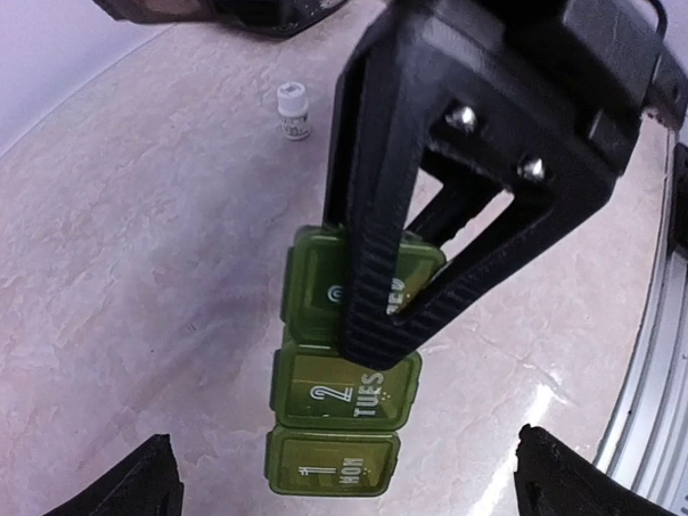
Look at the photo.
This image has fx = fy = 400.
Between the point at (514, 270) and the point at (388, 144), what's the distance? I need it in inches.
1.7 in

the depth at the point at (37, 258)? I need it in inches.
12.2 in

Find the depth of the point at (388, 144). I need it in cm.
7.6 cm

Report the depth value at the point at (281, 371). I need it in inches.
4.0 in

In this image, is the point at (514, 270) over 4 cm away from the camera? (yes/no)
yes

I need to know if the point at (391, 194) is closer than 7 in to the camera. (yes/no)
yes

